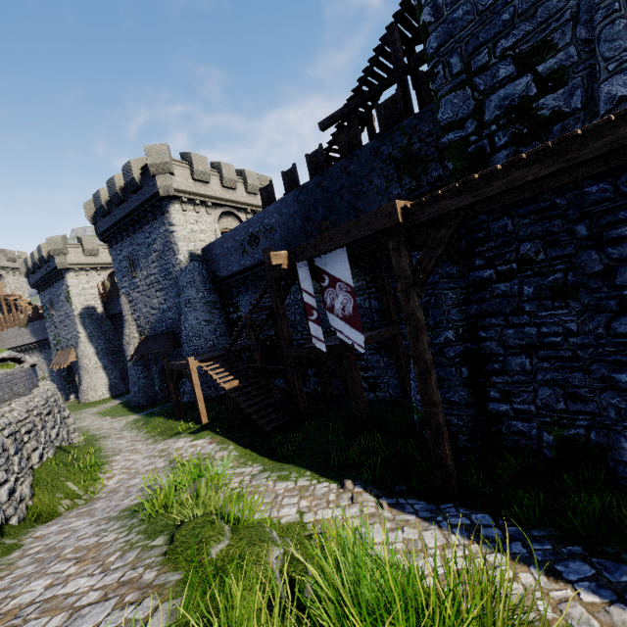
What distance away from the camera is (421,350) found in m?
6.35

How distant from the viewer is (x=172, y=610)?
2797 mm

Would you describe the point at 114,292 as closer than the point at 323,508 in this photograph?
No

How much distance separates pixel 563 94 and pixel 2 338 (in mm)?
62378

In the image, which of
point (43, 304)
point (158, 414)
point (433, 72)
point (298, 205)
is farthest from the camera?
point (43, 304)

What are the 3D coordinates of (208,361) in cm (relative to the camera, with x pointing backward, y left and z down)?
(-1523, 512, 231)

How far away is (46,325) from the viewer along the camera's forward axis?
37.8 m

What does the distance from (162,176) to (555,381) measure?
2265 cm

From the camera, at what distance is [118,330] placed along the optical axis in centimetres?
3466

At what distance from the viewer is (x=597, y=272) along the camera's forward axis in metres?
5.87

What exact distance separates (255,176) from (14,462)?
24.1 meters

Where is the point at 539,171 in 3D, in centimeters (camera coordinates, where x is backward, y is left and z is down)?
(-443, -319, -200)

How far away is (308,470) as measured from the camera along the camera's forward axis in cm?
840

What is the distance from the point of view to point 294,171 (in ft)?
52.4

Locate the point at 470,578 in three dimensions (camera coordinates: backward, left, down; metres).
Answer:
(-2.59, -1.30, 2.19)

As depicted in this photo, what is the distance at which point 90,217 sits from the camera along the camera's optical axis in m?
25.7

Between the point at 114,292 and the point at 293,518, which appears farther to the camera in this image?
the point at 114,292

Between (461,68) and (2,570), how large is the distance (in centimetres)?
1368

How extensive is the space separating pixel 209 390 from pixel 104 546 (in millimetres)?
15719

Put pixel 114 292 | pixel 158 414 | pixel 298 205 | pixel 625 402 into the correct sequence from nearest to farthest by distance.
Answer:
pixel 625 402 < pixel 298 205 < pixel 158 414 < pixel 114 292

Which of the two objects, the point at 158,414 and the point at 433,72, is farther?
the point at 158,414

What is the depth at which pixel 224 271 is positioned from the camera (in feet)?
67.0

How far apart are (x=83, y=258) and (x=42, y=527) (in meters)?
33.3
